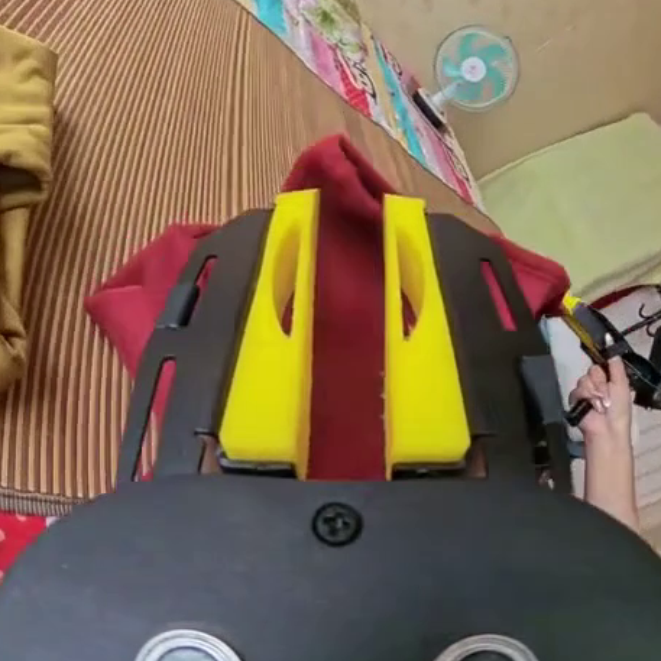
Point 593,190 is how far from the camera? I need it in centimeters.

210.6 cm

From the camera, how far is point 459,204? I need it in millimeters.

1294 mm

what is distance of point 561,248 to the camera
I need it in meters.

2.193 m

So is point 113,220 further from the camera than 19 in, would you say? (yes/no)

no

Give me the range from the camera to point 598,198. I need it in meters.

2.086 m

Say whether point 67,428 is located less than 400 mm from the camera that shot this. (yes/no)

yes

